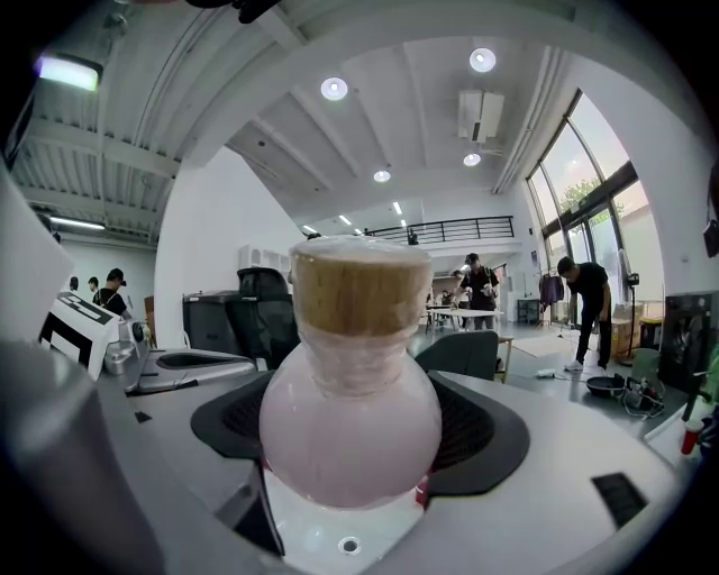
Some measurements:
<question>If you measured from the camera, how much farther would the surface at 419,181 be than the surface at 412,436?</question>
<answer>4.48 m.</answer>
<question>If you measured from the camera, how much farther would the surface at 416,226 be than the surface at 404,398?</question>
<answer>4.87 m.</answer>
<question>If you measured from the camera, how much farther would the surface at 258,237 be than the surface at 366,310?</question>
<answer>2.41 m.</answer>
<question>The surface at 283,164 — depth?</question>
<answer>3.93 m.</answer>
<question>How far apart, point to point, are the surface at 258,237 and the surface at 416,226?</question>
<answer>4.35 m.</answer>
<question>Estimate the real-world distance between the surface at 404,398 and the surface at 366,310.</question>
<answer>0.05 m.</answer>
